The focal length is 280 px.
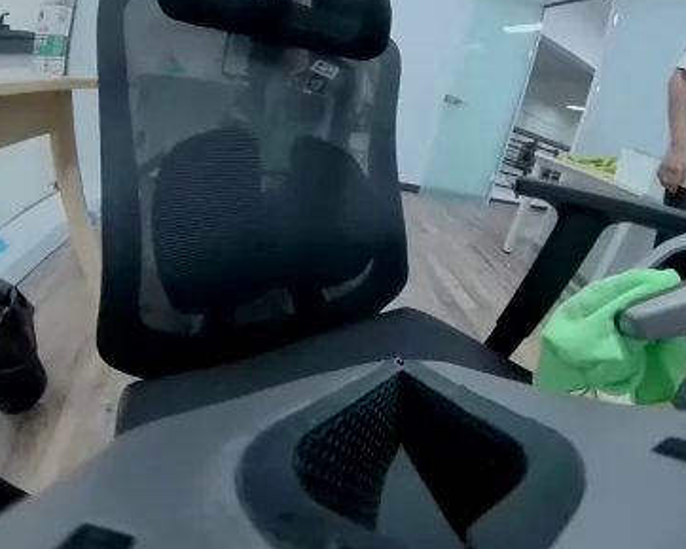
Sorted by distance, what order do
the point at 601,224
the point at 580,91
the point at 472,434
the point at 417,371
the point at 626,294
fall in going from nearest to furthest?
1. the point at 472,434
2. the point at 417,371
3. the point at 626,294
4. the point at 601,224
5. the point at 580,91

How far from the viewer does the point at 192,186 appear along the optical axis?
13.07 inches

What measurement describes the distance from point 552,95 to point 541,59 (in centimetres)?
46.8

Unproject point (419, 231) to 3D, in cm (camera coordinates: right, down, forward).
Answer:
(56.3, -31.1, 204.2)

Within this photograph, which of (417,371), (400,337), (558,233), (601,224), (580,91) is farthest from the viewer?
(580,91)

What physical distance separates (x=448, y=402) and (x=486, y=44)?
3227 mm

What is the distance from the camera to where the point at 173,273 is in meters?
0.338

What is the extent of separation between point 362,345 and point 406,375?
1.149 feet

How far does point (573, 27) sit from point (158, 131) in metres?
3.788

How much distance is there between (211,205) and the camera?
1.141ft

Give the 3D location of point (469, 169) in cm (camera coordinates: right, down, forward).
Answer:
(134.4, -112.9, 273.5)

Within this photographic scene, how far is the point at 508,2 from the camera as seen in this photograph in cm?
172.0

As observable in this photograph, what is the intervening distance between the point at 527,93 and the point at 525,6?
0.974 metres

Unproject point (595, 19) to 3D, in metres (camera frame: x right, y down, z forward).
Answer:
(2.342, -2.422, 1.378)

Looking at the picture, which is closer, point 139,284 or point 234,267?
point 139,284

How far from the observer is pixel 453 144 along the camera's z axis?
8.421 feet

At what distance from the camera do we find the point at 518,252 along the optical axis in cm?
197.6

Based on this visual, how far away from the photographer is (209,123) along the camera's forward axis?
33.7 centimetres

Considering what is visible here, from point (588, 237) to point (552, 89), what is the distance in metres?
3.573

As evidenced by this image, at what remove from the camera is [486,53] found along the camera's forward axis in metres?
2.038

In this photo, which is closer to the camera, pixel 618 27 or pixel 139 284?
pixel 139 284

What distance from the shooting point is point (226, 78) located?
33.9 cm

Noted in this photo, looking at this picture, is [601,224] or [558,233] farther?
[558,233]
